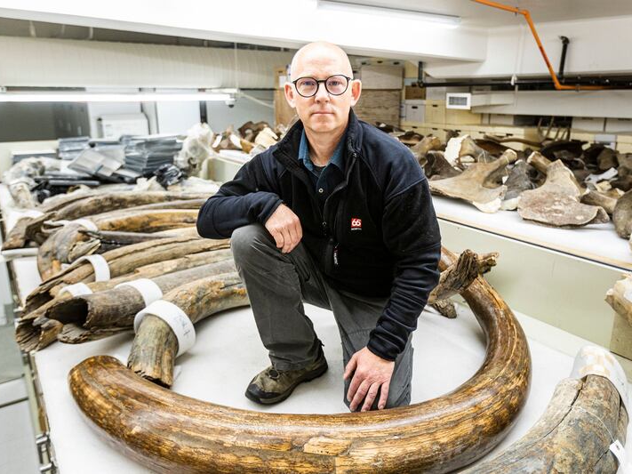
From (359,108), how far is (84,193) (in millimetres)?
3120

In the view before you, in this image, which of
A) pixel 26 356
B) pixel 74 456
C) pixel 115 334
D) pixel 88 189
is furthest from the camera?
pixel 88 189

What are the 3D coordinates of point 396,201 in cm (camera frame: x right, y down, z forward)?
(24, -11, 149)

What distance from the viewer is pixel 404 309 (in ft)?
4.81

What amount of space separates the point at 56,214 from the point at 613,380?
3398mm

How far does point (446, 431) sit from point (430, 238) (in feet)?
1.81

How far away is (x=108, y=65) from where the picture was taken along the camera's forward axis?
209 inches

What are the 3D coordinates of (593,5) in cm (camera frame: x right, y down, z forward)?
(195, -163, 350)

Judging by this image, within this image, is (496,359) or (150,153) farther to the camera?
(150,153)

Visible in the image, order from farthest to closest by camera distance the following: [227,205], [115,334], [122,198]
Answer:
[122,198]
[115,334]
[227,205]

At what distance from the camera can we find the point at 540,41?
410cm

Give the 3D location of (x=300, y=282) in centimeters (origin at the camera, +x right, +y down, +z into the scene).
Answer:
(-6, 17, 185)

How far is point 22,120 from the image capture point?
6.52 meters

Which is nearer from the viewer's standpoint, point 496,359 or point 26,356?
point 496,359

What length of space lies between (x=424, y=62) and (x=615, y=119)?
1.88m

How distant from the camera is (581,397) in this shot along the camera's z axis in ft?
4.65

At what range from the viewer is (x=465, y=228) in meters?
2.65

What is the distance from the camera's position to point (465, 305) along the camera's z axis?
8.46 ft

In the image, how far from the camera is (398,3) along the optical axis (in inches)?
142

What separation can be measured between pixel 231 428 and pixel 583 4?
12.2 ft

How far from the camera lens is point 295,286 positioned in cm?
176

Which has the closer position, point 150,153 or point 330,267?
point 330,267

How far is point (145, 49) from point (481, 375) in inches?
208
